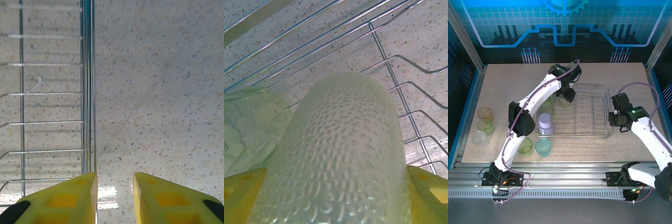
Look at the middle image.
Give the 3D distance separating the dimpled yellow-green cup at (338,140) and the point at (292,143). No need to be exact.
2 centimetres.
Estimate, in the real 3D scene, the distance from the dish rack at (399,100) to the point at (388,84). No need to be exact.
2 centimetres.
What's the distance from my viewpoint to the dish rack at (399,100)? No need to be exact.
22 centimetres.
